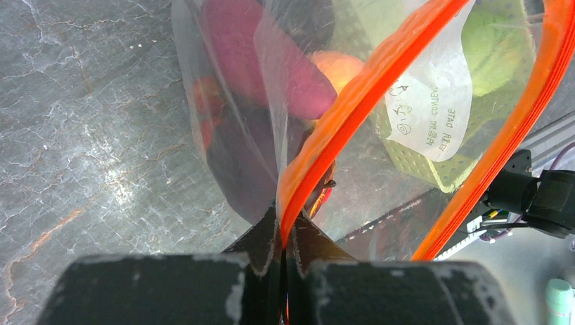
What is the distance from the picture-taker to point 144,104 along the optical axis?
28.8cm

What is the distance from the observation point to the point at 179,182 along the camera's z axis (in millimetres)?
314

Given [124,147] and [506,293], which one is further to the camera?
[506,293]

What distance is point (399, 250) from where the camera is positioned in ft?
1.494

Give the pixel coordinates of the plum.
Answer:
(229, 34)

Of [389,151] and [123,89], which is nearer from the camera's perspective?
[123,89]

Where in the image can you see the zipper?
[366,90]

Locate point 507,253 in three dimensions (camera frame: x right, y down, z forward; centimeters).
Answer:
(42.1, 17.3, 57.3)

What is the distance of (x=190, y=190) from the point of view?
1.048 ft

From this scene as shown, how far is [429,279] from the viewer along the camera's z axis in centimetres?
3.2

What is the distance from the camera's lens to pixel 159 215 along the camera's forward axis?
312 mm

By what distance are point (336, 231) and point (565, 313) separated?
23.53 inches

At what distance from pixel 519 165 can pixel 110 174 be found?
0.617 meters

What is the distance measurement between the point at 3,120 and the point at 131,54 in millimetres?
114

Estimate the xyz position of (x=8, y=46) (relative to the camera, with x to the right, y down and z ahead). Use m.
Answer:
(-0.223, -0.093, 0.242)

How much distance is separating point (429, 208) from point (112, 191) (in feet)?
1.395

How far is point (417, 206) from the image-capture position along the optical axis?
0.454 m

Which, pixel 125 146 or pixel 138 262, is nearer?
pixel 138 262

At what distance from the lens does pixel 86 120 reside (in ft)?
0.891
